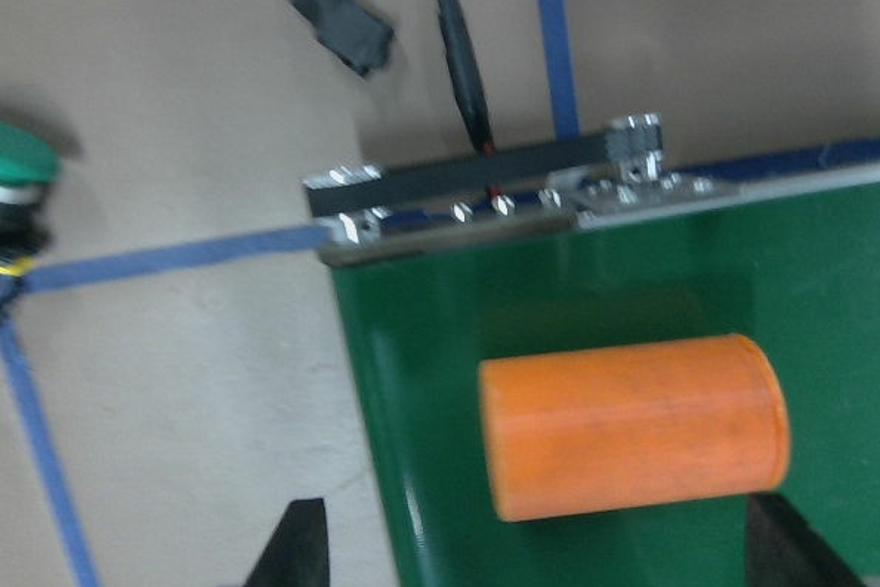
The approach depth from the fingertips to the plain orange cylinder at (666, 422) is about 39 mm.
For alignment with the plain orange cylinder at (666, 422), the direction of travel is right.
